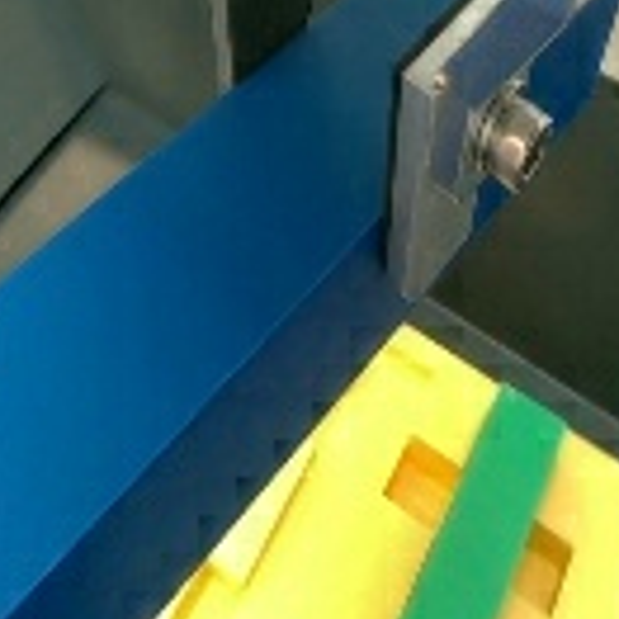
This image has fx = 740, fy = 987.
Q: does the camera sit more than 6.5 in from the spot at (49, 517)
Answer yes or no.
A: No
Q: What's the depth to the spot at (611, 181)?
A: Approximately 0.410 m.
